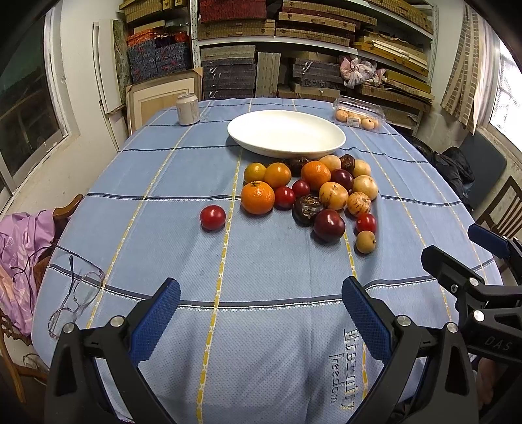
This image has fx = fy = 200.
Prompt: Which of the table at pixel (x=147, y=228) or the can is the shorter distance from the camera?
Response: the table

Prompt: Give your best guess for how wide the orange is. In cm, please. Roughly is fine.
Response: 5 centimeters

Prompt: Estimate the distance between the camera and the orange. In cm, please. Roughly is fine.
Response: 26 centimeters

